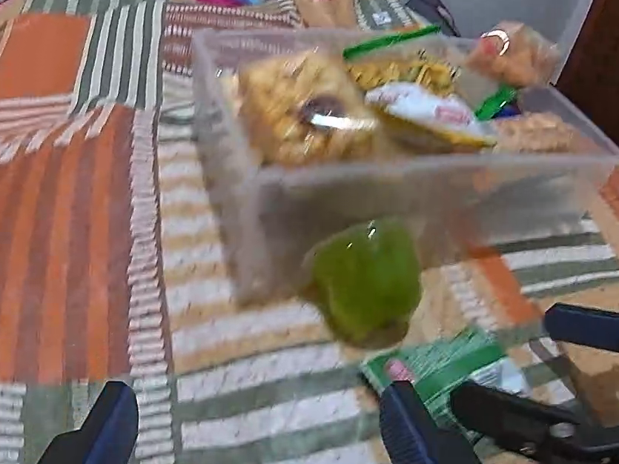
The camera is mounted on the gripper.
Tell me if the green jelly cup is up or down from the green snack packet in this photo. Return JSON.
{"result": "up"}

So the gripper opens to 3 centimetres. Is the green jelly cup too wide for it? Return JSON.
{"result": true}

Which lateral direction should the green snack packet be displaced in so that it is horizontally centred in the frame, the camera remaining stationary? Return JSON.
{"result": "left"}

